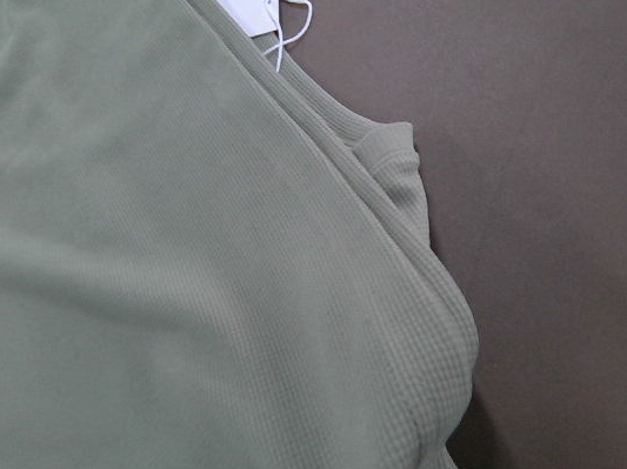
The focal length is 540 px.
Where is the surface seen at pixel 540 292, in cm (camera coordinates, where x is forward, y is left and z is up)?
(20.8, -8.8, -2.2)

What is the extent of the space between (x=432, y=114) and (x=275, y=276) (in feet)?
0.34

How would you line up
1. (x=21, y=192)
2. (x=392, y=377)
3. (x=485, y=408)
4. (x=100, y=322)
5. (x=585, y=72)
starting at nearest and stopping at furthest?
(x=392, y=377), (x=485, y=408), (x=585, y=72), (x=100, y=322), (x=21, y=192)

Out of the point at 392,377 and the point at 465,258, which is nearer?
the point at 392,377

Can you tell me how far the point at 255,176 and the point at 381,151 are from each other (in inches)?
2.51

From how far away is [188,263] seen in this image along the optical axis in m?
0.27

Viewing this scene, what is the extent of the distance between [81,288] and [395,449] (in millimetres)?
194

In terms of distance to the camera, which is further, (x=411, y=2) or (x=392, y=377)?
(x=411, y=2)

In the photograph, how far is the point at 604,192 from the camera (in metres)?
0.21

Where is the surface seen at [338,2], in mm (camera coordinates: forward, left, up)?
(287, -13, 121)

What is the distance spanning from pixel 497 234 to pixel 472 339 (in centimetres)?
5.7

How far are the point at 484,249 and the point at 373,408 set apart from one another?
0.08 m

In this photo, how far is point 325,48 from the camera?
282 millimetres

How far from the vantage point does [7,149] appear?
0.34 meters

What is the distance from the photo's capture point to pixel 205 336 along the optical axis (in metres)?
0.25

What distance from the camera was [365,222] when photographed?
224 mm

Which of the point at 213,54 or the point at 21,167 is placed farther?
the point at 21,167

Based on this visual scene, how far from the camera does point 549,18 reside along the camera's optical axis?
0.793 ft

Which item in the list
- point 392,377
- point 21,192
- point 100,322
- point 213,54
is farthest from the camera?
point 21,192

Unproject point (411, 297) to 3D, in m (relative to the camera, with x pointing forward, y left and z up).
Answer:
(0.194, -0.035, -0.023)

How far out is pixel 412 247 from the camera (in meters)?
0.21

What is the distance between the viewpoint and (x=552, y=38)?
0.24 meters

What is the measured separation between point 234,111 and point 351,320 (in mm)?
139
